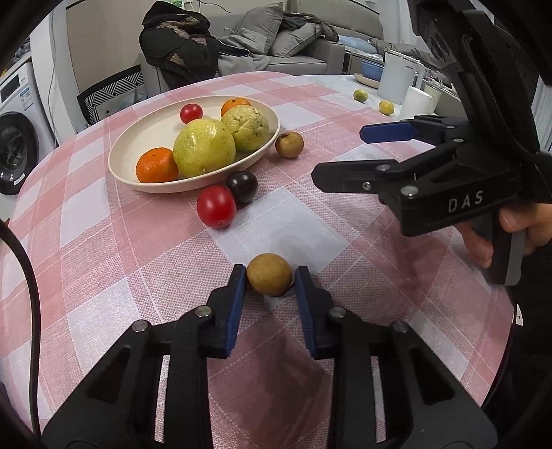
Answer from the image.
Q1. If the red tomato near (x=215, y=204) and the white kettle traded places in a tray, with the red tomato near (x=215, y=204) moving to where the white kettle is, which way in the image would the red tomato near (x=215, y=204) move, right or left?
A1. right

Q2. If the two were slid sideways, each keeping its distance from the camera, until they overlapped in the picture, which of the white kettle or the small brown fruit near (x=269, y=273) would be partly hidden?
A2. the white kettle

Q3. If the small brown fruit near (x=269, y=273) were pushed toward the right edge of the photo, would it get horizontally farther from the white kettle?
A3. no

Q4. If the plate near (x=158, y=128) is the target, which direction of camera turn would worsen the aim, left or right?
A4. right

Q5. Sweeping a ruler's edge bottom-to-top across the picture, which object does it meet first, the red tomato near (x=215, y=204) or the white kettle?
A5. the red tomato

